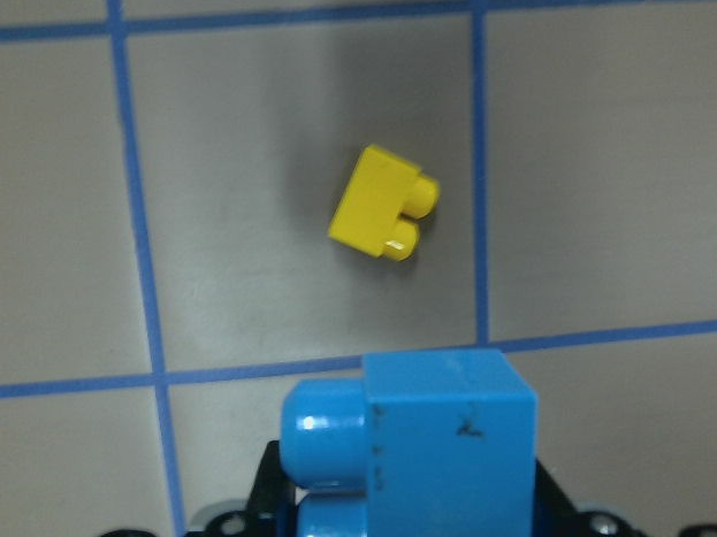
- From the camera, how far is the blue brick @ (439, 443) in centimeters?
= 11.4
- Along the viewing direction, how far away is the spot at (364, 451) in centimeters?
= 12.0
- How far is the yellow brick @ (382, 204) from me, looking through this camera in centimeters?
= 34.6
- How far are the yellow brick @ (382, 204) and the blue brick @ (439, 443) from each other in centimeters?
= 24.5
